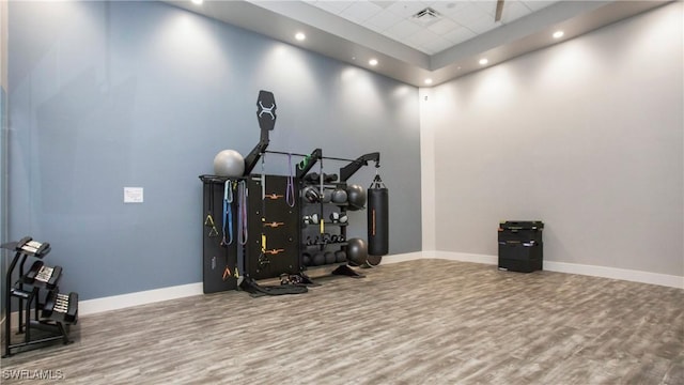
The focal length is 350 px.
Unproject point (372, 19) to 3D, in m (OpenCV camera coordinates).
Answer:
(0.51, -2.87, 5.90)

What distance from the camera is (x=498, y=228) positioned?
22.1ft

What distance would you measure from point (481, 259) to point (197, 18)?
6444mm

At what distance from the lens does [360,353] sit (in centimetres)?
271

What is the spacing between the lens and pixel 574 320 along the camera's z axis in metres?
3.46

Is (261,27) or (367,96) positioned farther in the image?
(367,96)

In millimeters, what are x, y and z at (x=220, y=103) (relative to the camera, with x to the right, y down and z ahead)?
(-1761, -1296, 5145)

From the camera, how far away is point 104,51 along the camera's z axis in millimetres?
4246

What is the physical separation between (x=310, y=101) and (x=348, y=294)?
3.36 metres

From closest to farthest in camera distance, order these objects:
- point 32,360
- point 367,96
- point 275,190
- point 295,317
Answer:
point 32,360 → point 295,317 → point 275,190 → point 367,96

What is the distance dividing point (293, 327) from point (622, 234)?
5.14 m

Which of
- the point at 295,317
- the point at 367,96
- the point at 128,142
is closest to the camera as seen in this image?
the point at 295,317

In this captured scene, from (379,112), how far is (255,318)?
495 cm

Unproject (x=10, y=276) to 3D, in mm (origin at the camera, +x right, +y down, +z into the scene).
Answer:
(-2571, 650, 2746)

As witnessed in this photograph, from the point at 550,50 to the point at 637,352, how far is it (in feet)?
17.5

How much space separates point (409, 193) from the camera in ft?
25.1

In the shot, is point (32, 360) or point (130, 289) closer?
point (32, 360)

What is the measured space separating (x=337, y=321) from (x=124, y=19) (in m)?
4.39

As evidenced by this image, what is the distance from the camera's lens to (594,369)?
242 cm

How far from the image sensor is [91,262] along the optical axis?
4035mm

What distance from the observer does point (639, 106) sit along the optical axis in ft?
17.1

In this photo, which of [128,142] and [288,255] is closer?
[128,142]

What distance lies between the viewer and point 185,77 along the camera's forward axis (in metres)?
4.83
